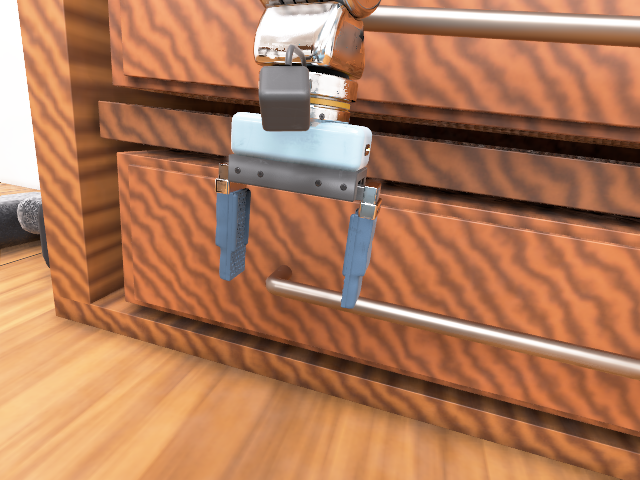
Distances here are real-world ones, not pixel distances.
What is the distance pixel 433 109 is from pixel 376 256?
0.664ft

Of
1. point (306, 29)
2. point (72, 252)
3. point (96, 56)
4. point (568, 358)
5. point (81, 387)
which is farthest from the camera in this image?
point (72, 252)

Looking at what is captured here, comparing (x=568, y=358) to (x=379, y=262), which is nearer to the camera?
(x=568, y=358)

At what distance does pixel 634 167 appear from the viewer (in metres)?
0.434

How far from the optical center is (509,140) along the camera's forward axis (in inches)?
37.89

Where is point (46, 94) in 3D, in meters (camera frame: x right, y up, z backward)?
(-0.446, 0.237, -0.593)

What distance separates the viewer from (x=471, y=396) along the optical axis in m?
0.566

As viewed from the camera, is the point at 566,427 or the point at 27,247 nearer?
the point at 566,427

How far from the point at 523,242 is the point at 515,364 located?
0.173 meters

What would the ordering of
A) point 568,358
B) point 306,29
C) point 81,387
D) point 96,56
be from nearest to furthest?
point 306,29
point 568,358
point 81,387
point 96,56

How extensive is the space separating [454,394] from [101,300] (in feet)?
2.180

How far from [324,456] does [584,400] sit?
0.355 m

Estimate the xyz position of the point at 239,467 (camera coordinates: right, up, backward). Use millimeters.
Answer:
(-103, -290, -463)

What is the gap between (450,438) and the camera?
547mm

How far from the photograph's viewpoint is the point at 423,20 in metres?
0.355

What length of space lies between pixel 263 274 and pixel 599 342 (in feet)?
1.506

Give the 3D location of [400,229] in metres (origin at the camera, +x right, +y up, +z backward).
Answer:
(0.108, 0.014, -0.488)

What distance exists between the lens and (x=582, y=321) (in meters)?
0.458

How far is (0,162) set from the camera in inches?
64.74

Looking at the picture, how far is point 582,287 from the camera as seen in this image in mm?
448

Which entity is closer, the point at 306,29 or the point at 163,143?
the point at 306,29

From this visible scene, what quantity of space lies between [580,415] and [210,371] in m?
0.557

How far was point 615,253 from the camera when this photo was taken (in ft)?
1.405
